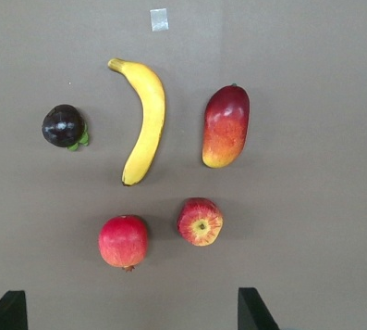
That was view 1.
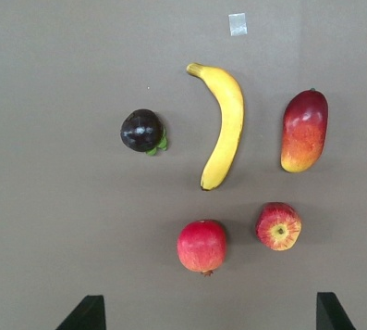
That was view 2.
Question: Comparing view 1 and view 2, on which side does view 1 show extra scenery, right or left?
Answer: right

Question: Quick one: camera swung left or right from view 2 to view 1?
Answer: right

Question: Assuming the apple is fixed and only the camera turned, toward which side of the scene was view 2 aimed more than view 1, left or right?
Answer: left

